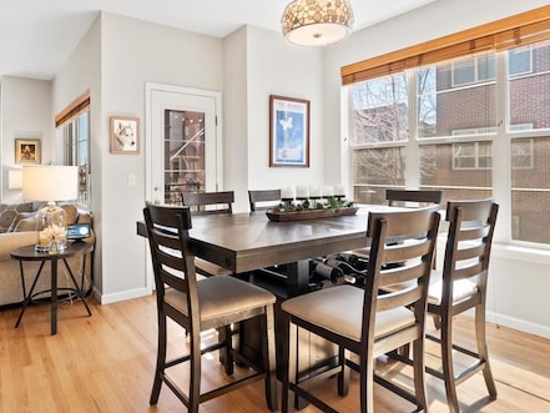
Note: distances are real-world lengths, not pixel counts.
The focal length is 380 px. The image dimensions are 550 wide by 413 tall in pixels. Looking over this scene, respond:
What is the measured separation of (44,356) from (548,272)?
3444 mm

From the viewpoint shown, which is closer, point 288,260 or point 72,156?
point 288,260

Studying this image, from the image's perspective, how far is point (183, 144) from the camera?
12.6ft

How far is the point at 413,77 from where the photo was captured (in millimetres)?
3692

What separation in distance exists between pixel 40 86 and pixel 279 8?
169 inches

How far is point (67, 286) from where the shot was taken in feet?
10.9

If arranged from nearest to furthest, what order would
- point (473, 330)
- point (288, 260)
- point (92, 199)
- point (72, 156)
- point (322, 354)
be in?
point (288, 260)
point (322, 354)
point (473, 330)
point (92, 199)
point (72, 156)

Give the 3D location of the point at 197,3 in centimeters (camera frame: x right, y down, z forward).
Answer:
(-68, -178, 314)

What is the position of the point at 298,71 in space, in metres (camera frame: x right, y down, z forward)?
(0.25, -1.49, 4.11)

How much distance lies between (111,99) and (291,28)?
199 centimetres

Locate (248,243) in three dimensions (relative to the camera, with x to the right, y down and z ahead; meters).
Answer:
(-0.11, 0.15, 1.52)

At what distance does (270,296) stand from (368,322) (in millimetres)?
518

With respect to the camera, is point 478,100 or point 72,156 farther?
point 72,156

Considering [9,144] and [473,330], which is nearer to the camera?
[473,330]

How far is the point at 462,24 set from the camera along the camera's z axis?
3225 mm

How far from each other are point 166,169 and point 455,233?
2784 mm

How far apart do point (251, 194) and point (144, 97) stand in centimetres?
158

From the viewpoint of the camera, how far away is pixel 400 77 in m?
3.80

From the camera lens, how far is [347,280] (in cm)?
226

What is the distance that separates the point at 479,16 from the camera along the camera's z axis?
3.13 m

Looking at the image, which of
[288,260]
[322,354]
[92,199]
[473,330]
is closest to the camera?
[288,260]

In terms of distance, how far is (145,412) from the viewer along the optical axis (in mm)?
1875

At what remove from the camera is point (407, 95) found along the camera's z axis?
3755 mm
